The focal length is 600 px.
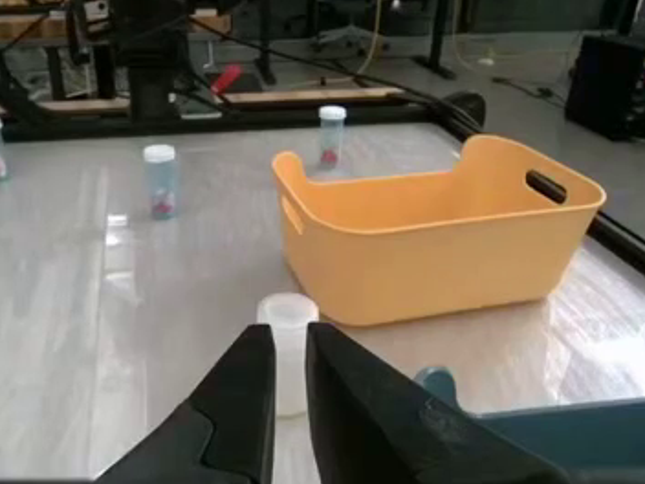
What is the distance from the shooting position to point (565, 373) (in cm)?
36.4

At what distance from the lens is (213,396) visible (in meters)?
0.075

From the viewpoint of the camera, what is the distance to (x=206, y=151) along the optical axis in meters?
0.671

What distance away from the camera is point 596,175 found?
3.036m

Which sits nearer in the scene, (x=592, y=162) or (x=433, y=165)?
(x=433, y=165)

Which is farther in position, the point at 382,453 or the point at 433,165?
the point at 433,165

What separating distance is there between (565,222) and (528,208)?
0.092m

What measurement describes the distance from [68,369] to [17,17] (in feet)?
5.098

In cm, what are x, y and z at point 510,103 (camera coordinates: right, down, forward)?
(119.5, -89.3, 408.7)

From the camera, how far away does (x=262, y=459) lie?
6.3 centimetres

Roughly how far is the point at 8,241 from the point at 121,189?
12.8 cm

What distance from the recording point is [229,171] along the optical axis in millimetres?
622

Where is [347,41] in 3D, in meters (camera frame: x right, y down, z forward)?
(0.181, -1.596, 4.880)

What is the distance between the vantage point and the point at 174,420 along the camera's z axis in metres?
0.068

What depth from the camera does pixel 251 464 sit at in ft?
0.196

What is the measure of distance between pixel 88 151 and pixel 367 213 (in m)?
0.358

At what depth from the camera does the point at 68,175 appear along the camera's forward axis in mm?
593

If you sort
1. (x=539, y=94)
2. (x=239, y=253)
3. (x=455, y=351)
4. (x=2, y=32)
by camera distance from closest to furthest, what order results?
1. (x=455, y=351)
2. (x=239, y=253)
3. (x=2, y=32)
4. (x=539, y=94)

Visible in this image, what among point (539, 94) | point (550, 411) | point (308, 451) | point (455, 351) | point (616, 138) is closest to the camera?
point (550, 411)

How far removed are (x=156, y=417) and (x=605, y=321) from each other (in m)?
0.294

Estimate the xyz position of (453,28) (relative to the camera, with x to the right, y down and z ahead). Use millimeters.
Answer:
(1095, -1820, 5344)

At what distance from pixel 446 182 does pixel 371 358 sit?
1.391 ft

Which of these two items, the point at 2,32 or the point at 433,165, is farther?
the point at 2,32
